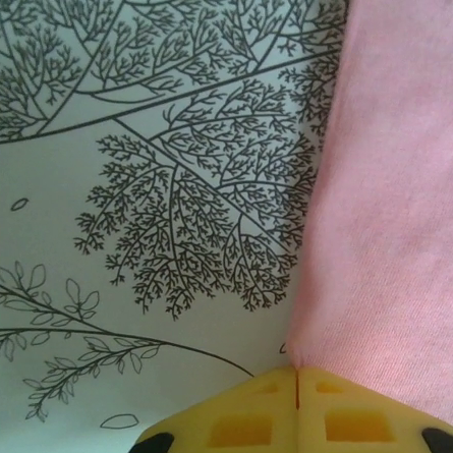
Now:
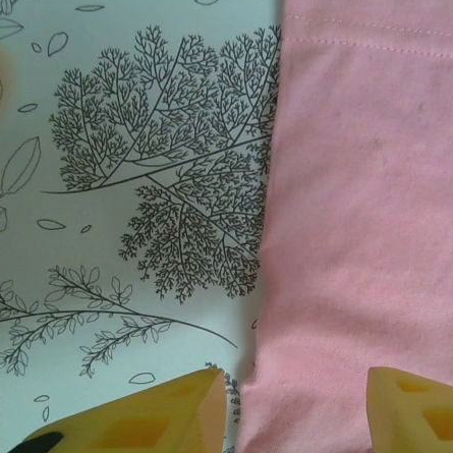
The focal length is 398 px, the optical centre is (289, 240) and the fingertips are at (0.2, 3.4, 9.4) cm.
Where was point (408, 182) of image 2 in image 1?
out of view
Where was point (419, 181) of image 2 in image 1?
out of view
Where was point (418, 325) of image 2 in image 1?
out of view
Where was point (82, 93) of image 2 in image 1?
out of view
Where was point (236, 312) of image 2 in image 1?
[257, 330]
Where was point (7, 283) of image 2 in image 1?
out of view
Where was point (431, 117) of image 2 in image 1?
out of view
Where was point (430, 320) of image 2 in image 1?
out of view
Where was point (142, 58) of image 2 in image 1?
out of view
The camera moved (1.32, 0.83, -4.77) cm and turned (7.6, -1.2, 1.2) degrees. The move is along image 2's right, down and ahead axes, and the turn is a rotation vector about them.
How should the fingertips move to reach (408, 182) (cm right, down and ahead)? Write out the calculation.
Match in image 1: out of view, so can't triangulate
Depth by eye ≈ 13.6 cm
Right of the camera = (x - centre x) · depth / focal length = (408 - 289) · 13.6 / 398 = 4.1 cm
Down from the camera = (y - centre y) · depth / focal length = (182 - 240) · 13.6 / 398 = -2.0 cm
Offset = (right, down, depth) - fingertips = (4.1, -2.0, 13.6) - (0.2, 3.4, 9.4) = (3.9, -5.4, 4.2) cm
Between the fingers? no
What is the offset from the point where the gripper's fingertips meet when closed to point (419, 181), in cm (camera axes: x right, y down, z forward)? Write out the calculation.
Match in image 1: out of view, so can't triangulate
Depth by eye ≈ 13.6 cm
Right of the camera = (x - centre x) · depth / focal length = (419 - 289) · 13.6 / 398 = 4.4 cm
Down from the camera = (y - centre y) · depth / focal length = (181 - 240) · 13.6 / 398 = -2.0 cm
Offset = (right, down, depth) - fingertips = (4.4, -2.0, 13.6) - (0.2, 3.4, 9.4) = (4.2, -5.4, 4.2) cm
Between the fingers? no
